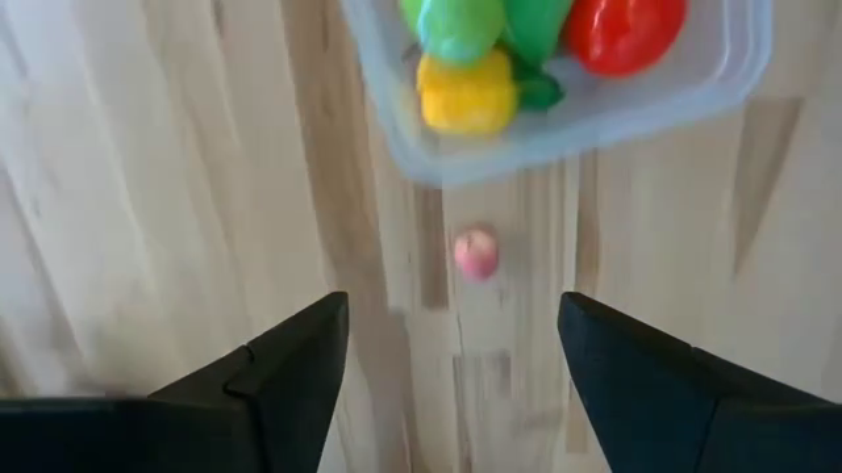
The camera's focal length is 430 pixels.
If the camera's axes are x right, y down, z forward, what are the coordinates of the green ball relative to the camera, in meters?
0.015, -0.097, 0.192
